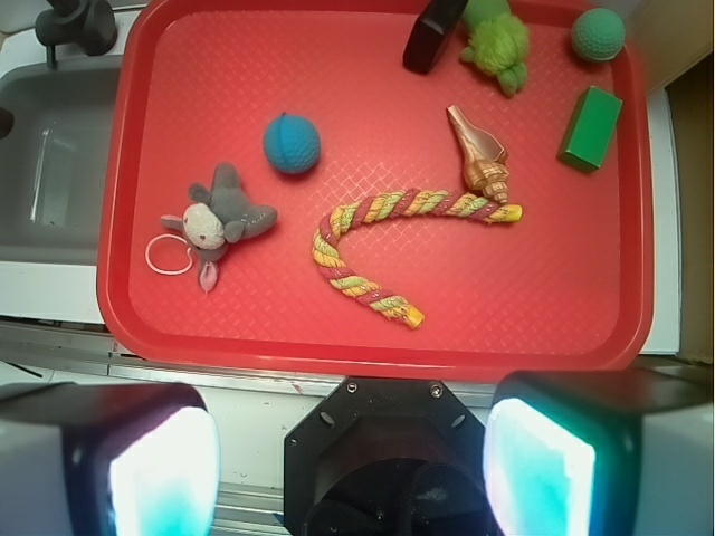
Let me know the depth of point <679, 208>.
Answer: approx. 27.0 centimetres
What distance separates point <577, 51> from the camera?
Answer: approx. 26.9 centimetres
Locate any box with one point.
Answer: <432, 31>
